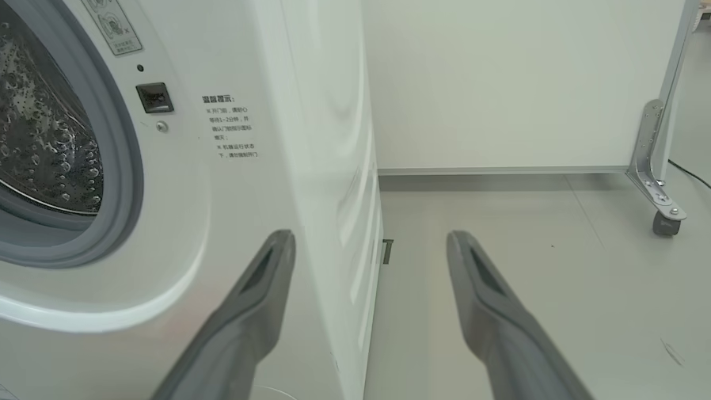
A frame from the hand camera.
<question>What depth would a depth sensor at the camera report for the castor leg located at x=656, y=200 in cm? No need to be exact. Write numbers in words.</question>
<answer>seventy-eight centimetres</answer>
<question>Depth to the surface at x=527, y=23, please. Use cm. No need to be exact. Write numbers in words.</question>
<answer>seventy-five centimetres</answer>
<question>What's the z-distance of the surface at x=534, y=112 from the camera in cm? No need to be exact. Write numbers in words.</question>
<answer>eighty-three centimetres</answer>
